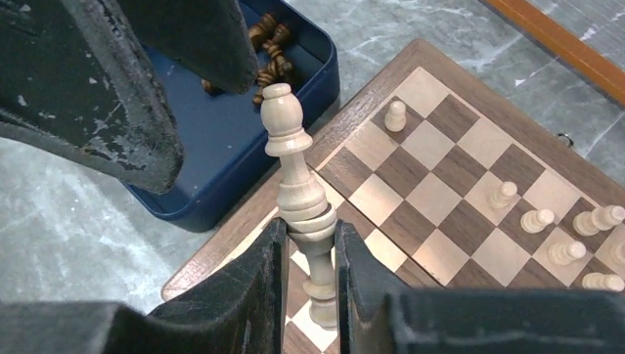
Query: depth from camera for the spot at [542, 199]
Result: Its depth is about 300 millimeters.
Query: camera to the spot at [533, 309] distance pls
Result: That's 33 millimeters.
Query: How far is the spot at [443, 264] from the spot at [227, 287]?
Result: Roughly 237 millimeters in a straight line.
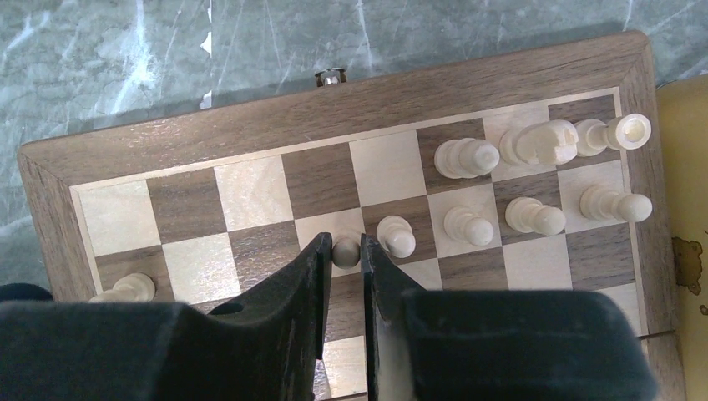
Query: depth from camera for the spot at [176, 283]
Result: Its depth is about 165 millimeters.
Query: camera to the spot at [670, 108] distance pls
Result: That's 173 millimeters.
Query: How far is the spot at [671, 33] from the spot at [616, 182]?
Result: Roughly 92 millimeters in a straight line.
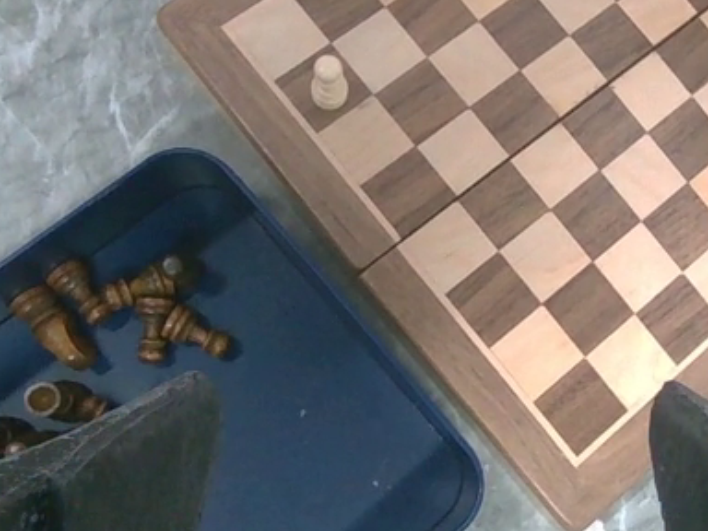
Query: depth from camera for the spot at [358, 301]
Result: Its depth is about 357 millimeters.
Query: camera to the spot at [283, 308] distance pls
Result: That's 357 millimeters.
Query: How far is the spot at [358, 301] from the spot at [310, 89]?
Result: Roughly 95 millimeters in a straight line.
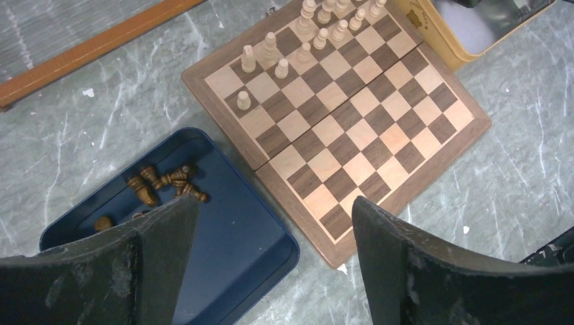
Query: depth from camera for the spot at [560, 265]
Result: Its depth is about 393 millimeters.
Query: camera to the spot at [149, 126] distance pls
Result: That's 349 millimeters.
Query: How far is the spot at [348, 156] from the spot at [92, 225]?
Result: Roughly 299 millimeters in a straight line.
